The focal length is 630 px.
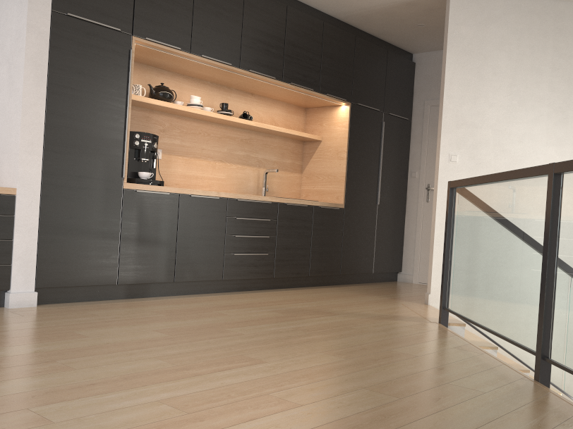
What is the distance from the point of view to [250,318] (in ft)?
13.4

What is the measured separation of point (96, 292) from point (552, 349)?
10.0ft

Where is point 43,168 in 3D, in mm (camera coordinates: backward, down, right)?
(-4078, -297, -1556)

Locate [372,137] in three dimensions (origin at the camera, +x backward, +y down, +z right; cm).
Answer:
(-676, -84, 93)

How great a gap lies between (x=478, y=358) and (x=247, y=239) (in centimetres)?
265

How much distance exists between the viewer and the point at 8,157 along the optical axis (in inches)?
160

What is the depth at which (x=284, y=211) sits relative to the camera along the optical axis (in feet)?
19.0

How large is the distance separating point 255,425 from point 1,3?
11.5 feet

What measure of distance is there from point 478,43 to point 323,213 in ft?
6.98

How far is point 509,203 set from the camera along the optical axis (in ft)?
10.9

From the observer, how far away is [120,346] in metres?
3.04

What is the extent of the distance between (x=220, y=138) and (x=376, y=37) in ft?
7.17

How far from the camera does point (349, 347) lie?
333 centimetres

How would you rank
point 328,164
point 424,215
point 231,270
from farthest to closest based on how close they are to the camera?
point 424,215 → point 328,164 → point 231,270

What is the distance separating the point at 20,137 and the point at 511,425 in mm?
3276

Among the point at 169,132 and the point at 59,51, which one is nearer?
the point at 59,51

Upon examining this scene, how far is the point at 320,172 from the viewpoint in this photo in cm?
667

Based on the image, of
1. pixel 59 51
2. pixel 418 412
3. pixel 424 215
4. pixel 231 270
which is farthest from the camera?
pixel 424 215

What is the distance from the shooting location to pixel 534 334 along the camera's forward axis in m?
2.92

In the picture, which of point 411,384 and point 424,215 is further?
point 424,215

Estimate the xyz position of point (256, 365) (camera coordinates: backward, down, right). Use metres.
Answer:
(-2.82, 0.68, -0.14)

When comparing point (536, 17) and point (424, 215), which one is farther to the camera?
point (424, 215)

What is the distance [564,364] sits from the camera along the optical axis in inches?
103
